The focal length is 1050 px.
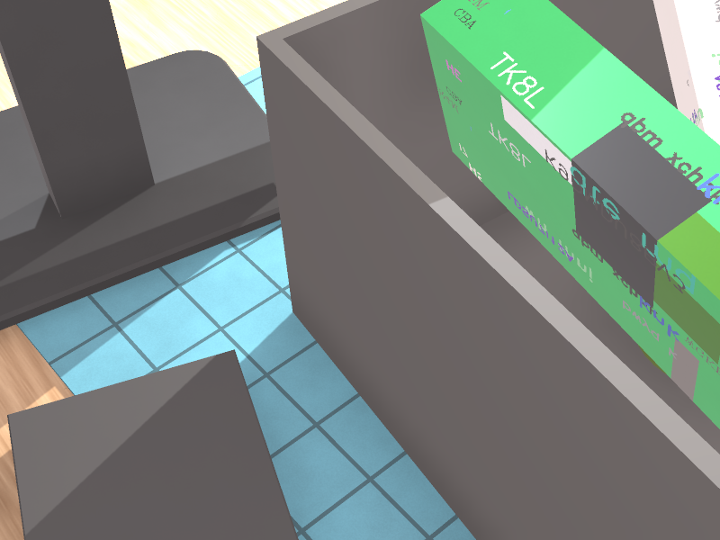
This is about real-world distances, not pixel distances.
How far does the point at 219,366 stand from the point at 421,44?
176 millimetres

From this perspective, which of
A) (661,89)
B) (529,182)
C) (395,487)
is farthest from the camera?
(661,89)

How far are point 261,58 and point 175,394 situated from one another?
0.163 m

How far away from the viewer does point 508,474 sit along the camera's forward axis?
1.282ft

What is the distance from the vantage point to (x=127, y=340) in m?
0.535

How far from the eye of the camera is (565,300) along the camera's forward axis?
0.538 metres

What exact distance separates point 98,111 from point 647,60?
0.967ft

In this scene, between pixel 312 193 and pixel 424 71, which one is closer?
pixel 312 193

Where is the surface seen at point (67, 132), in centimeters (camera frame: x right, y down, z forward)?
(-15.3, -7.2, 54.7)

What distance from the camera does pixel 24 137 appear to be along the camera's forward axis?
0.633 meters

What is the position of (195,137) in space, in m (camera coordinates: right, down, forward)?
(-0.098, -0.079, 0.626)

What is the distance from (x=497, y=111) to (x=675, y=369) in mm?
116

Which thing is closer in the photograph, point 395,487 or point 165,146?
point 395,487

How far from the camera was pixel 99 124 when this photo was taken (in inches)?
21.81

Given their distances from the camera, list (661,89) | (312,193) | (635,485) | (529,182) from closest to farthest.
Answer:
(635,485) → (529,182) → (312,193) → (661,89)

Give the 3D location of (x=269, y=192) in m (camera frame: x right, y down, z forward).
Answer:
(-0.051, -0.044, 0.591)

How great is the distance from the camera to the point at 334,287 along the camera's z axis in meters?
0.469

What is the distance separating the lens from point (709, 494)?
27.8cm

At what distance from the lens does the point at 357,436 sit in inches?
19.29

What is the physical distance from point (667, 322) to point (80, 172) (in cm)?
33.6

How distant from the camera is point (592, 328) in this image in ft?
1.721

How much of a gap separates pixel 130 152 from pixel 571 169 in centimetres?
29.8
